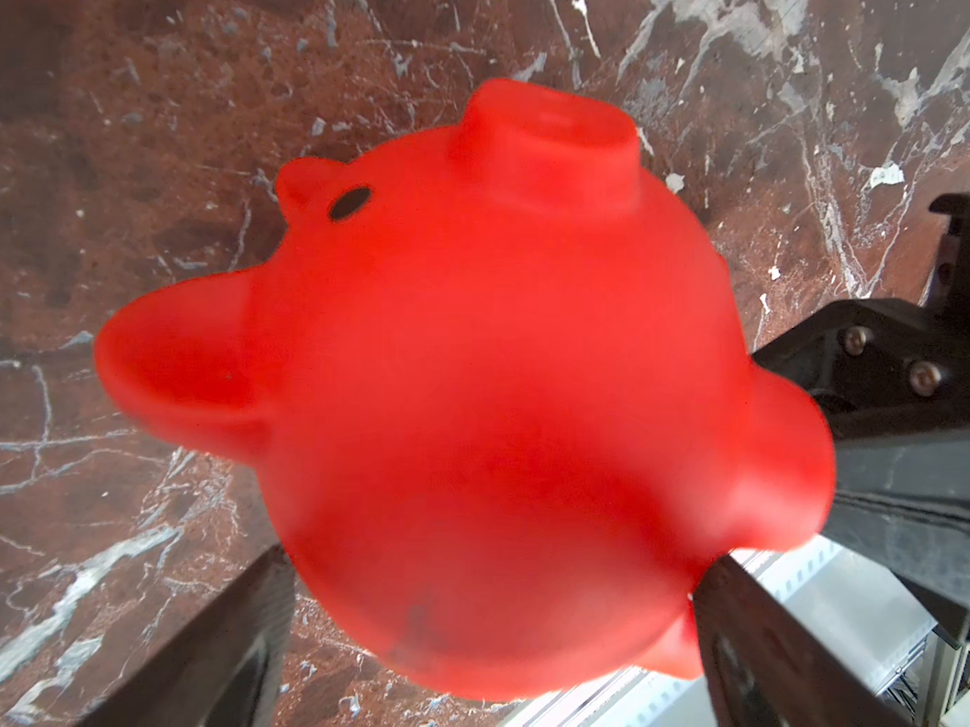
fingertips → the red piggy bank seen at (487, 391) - 5.0 centimetres
